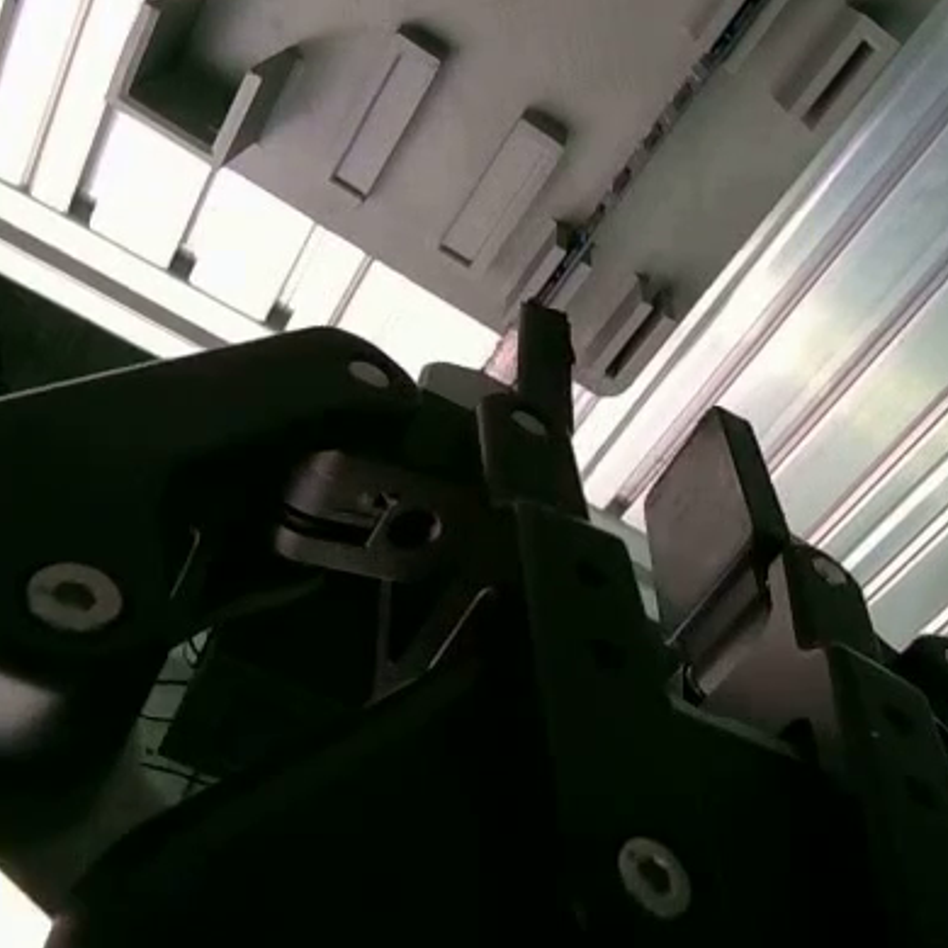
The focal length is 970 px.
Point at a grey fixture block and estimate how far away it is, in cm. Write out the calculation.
Location: (397, 88)
Edge pixels: (343, 189), (424, 39)
Span in the image = √((424 − 343)² + (189 − 39)²) = 170 px
Actual span ≈ 5.6 cm
Depth = focal length × actual span / span in the image = 970 × 5.6 / 170 = 32.0 cm
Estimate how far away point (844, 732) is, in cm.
9.1
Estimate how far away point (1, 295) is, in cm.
124.4
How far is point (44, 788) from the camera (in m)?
0.069
